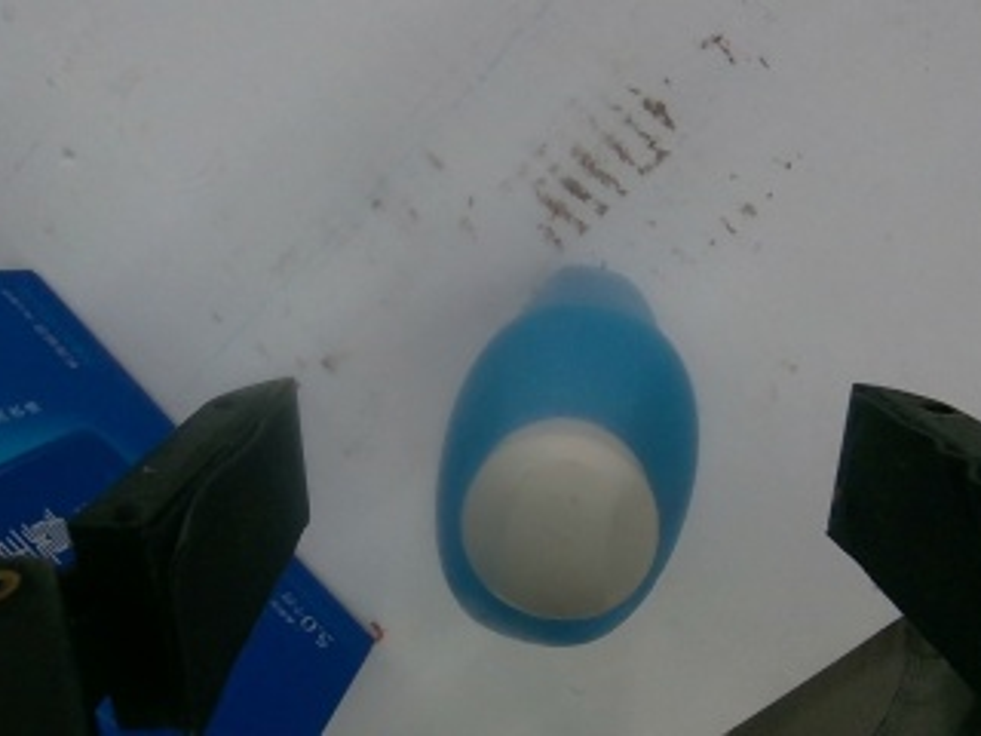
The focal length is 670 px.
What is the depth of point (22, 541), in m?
0.221
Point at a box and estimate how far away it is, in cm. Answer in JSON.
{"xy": [4, 421], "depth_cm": 24.7}
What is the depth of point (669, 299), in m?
0.284
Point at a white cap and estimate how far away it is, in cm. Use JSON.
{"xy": [559, 510], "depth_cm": 11.3}
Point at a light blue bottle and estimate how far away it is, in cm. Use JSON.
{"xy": [568, 458], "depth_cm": 11.3}
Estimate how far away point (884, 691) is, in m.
0.305
